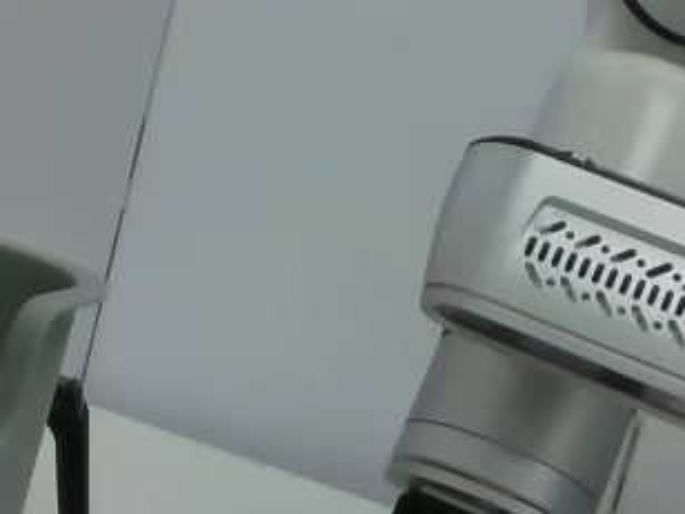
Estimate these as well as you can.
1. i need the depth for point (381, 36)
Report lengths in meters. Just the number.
0.934
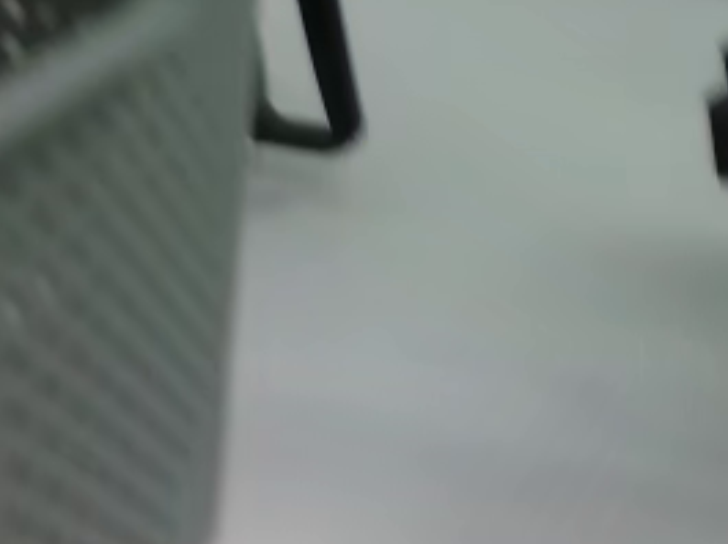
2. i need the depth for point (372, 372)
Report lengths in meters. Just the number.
0.485
